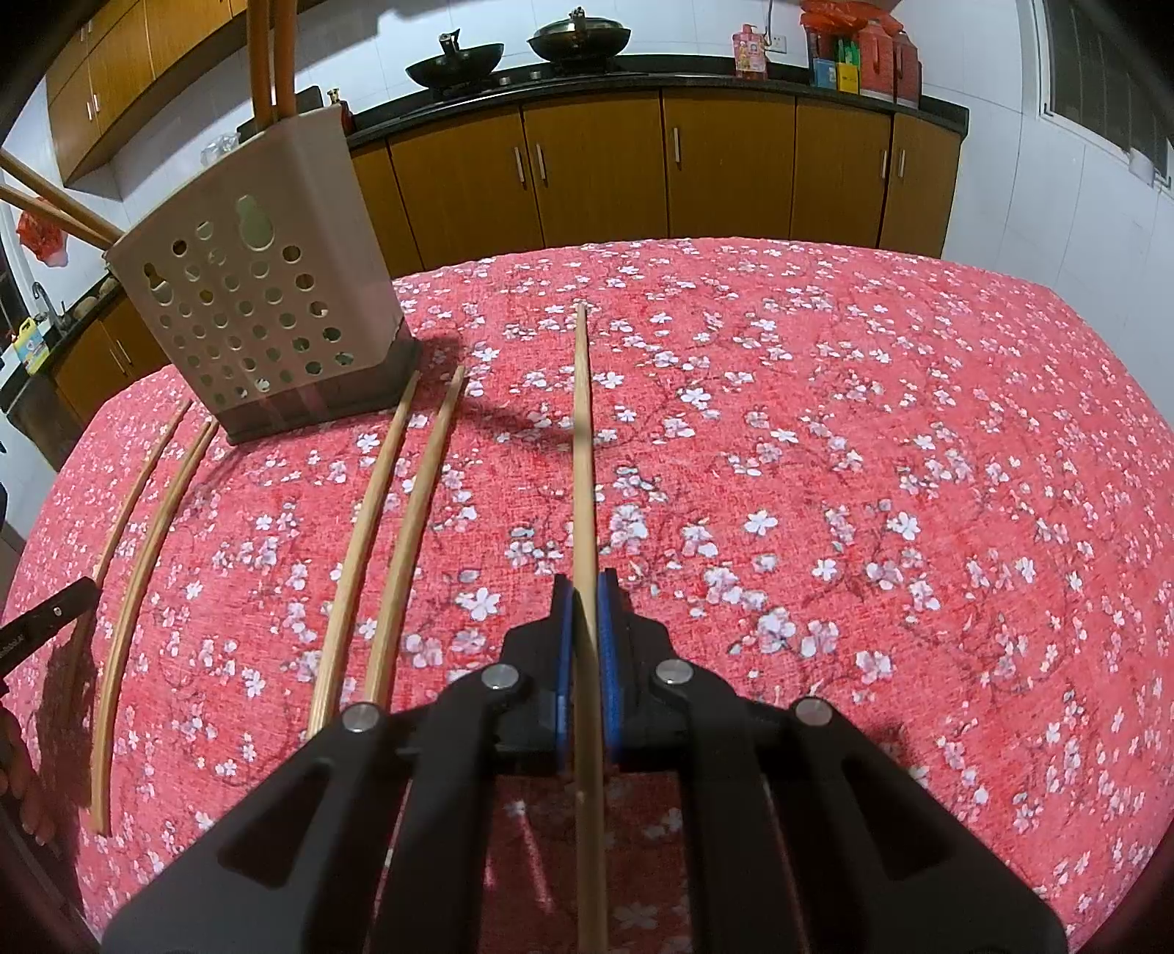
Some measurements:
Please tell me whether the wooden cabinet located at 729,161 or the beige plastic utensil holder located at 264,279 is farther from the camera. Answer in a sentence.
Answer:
Of the wooden cabinet located at 729,161 and the beige plastic utensil holder located at 264,279, the one sitting further away is the wooden cabinet.
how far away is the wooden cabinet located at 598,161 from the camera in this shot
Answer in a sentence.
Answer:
Judging by eye, the wooden cabinet located at 598,161 is 103cm from the camera.
